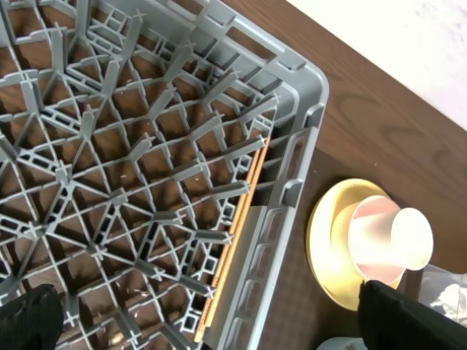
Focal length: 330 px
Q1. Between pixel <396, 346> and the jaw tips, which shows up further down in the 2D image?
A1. pixel <396, 346>

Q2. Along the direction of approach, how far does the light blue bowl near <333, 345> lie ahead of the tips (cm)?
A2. ~22 cm

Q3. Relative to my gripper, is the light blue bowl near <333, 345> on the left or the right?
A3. right

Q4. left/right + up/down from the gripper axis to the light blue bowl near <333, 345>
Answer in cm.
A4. 17 cm to the right and 31 cm down

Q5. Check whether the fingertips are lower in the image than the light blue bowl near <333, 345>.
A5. no

